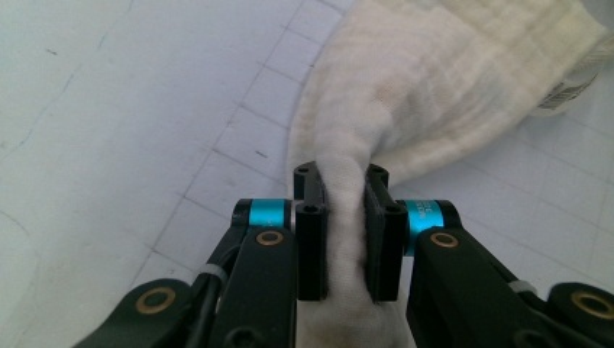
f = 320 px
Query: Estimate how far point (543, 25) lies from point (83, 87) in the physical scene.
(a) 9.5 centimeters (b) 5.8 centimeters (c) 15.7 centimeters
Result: (c) 15.7 centimeters
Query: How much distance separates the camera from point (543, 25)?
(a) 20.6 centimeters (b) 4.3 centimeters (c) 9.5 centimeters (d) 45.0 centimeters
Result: (c) 9.5 centimeters
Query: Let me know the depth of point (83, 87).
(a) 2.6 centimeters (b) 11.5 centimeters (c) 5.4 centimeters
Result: (b) 11.5 centimeters
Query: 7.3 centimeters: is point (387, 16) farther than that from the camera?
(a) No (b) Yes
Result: (b) Yes
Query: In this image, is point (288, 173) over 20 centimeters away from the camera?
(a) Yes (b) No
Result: (b) No
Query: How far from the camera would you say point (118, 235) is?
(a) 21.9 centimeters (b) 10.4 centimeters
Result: (b) 10.4 centimeters
